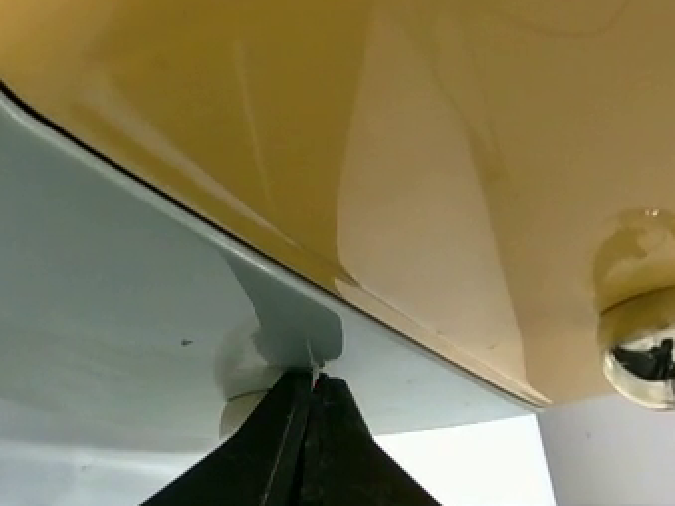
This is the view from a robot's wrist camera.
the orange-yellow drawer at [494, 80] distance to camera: 8 cm.
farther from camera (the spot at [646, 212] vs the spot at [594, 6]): The spot at [646, 212].
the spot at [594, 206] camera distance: 10 cm.
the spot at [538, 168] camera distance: 9 cm.
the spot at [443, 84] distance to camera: 8 cm.
